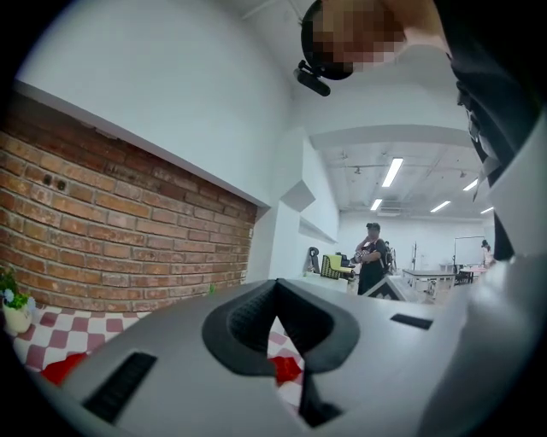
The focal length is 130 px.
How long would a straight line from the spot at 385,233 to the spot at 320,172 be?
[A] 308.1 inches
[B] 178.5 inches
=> B
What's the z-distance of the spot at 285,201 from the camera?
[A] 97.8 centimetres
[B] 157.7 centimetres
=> A
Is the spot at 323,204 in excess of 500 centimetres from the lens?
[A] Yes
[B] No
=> B
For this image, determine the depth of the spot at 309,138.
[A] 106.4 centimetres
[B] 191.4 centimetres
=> A
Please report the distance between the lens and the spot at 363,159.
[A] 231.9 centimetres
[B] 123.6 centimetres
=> A
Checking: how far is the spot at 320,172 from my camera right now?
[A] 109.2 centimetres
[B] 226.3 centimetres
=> B
